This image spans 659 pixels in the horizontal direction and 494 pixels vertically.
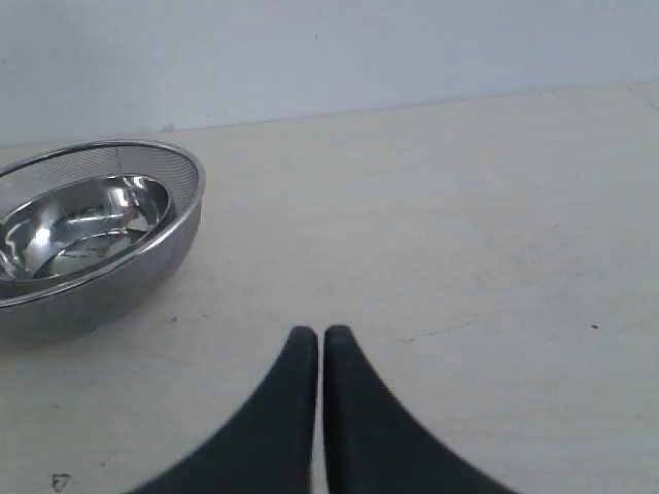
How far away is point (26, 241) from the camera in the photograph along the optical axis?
419 mm

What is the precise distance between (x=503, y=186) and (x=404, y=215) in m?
0.10

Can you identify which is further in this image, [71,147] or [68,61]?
[68,61]

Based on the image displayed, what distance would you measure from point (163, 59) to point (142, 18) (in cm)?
5.1

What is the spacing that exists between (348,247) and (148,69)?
376 mm

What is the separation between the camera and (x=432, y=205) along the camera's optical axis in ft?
1.58

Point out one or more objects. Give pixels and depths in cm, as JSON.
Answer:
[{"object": "strainer", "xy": [134, 273], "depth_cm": 34.8}]

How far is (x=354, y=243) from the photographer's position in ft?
1.46

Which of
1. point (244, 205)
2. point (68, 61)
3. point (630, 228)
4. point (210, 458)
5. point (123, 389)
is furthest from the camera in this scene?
point (68, 61)

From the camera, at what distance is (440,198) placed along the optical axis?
0.49 metres

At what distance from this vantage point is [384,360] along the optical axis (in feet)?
1.11

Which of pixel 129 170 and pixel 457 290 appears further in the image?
pixel 129 170

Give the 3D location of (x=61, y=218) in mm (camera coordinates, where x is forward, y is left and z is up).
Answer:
(438, 228, 3)

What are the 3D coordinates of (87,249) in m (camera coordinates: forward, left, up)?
(0.431, 0.203, -0.023)

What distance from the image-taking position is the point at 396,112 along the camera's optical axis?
2.171 ft

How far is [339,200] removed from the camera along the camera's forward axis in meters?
0.51

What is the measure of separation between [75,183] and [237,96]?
0.27 metres

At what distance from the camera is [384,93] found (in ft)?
2.17
